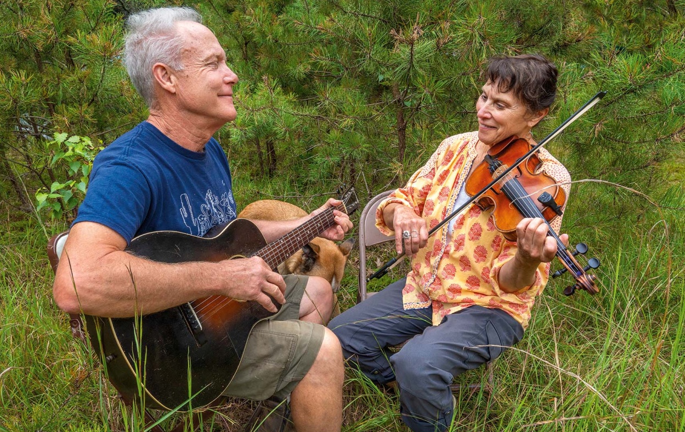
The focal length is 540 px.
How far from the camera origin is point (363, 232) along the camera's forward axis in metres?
2.73

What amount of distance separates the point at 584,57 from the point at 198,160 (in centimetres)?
246

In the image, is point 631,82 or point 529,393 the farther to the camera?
point 631,82

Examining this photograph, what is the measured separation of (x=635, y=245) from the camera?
3.41 meters

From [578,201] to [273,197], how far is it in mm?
2231

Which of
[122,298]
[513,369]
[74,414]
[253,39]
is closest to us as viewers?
[122,298]

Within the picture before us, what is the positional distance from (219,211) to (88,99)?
1.86m

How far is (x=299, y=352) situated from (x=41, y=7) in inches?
110

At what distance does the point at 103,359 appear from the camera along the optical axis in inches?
65.8

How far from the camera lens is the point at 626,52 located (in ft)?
9.93

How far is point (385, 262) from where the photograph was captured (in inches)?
148

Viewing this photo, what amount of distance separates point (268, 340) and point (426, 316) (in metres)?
0.77

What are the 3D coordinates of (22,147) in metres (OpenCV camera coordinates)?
(-2.24, -0.48, 3.80)

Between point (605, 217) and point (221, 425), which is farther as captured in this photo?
point (605, 217)

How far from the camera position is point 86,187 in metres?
3.24

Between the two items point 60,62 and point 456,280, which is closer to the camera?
point 456,280

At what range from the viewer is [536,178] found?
213cm

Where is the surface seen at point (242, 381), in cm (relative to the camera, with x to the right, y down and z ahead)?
(-38, 63, 204)

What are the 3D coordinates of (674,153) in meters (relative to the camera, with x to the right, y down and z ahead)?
(2.08, -0.39, 3.34)

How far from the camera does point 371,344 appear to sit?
2438 mm

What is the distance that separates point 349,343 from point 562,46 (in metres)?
2.20

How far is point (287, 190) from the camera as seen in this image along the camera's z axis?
4.23 m

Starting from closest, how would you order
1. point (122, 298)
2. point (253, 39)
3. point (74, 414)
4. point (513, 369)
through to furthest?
point (122, 298), point (74, 414), point (513, 369), point (253, 39)
